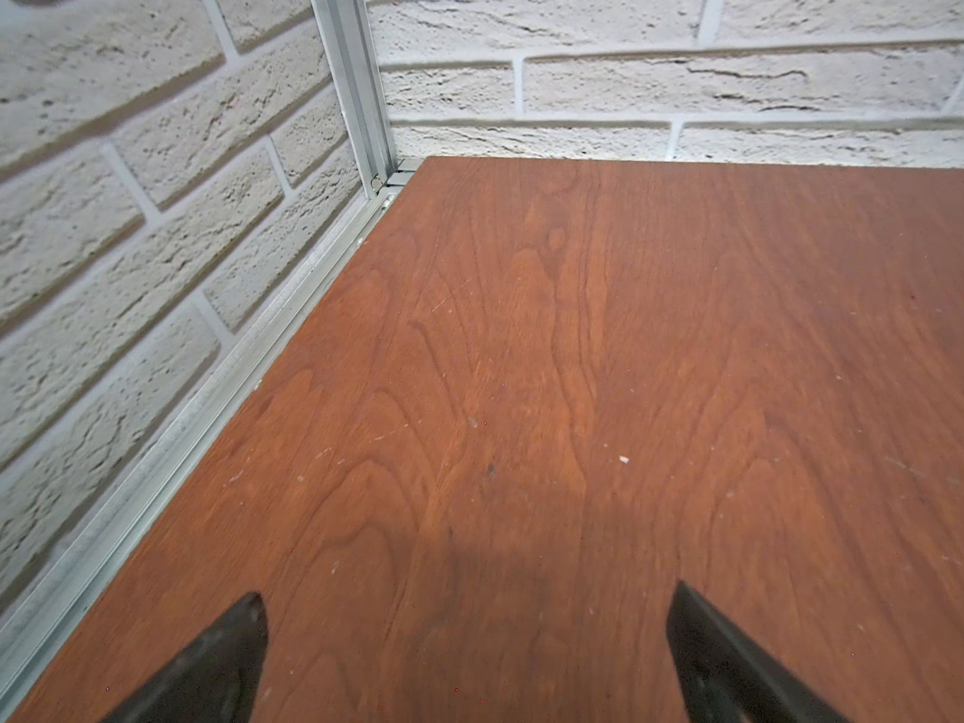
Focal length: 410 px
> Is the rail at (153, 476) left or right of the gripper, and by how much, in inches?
7.6 in to the left
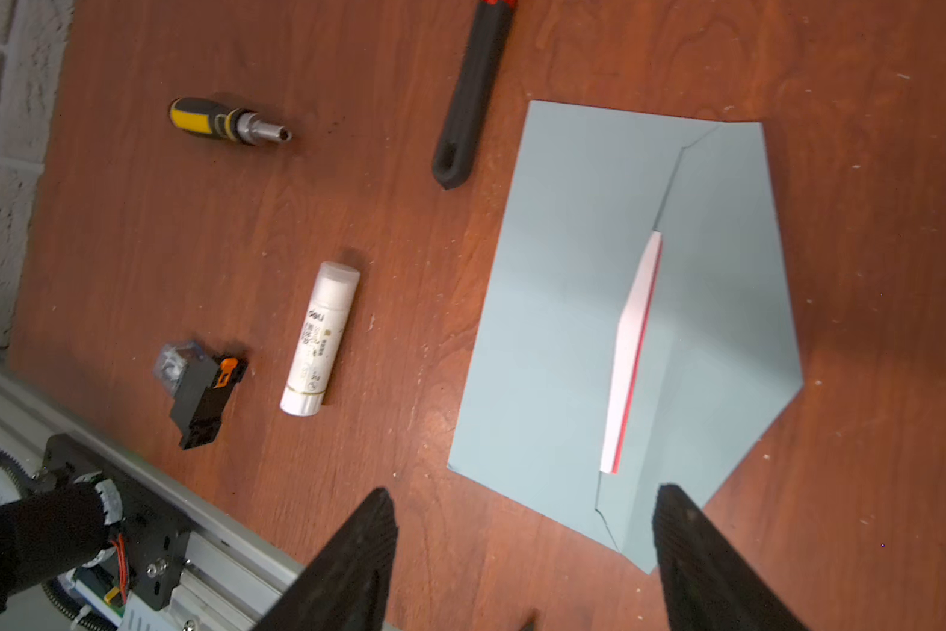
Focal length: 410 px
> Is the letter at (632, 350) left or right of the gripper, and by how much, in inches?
2.4 in to the right
